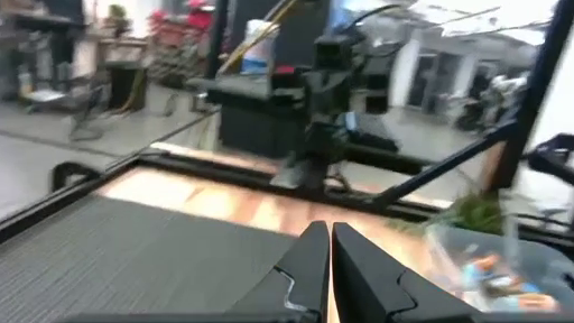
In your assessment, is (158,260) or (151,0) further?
(151,0)

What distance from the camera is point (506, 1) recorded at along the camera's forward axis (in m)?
3.164

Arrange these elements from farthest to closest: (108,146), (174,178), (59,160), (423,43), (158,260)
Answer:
(423,43)
(108,146)
(59,160)
(174,178)
(158,260)

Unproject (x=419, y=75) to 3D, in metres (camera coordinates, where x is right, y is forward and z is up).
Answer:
(1.360, 3.692, 0.873)

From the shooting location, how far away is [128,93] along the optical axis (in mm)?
4198

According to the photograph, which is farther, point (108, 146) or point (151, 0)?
point (151, 0)

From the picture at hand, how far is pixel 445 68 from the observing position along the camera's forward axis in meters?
3.623

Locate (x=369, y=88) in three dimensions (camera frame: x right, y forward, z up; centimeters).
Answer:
(12.4, 54.6, 11.0)

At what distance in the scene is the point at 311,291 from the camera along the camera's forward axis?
6.4cm

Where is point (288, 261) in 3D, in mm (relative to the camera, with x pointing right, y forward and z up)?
(0, 77, -21)

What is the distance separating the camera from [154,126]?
4.164 meters

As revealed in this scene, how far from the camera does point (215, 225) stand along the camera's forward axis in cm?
56.7

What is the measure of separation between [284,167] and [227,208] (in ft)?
0.734

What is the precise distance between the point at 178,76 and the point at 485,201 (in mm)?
4286

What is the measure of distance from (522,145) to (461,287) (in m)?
0.366

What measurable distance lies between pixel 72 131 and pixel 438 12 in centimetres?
356.3

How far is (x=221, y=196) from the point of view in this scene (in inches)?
26.52

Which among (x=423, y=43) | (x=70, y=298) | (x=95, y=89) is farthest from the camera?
(x=95, y=89)

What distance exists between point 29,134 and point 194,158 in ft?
10.345

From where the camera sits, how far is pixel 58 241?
0.458m

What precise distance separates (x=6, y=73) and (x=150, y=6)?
5.374ft

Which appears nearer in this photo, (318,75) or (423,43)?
(318,75)

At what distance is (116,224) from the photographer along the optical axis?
51.8 cm
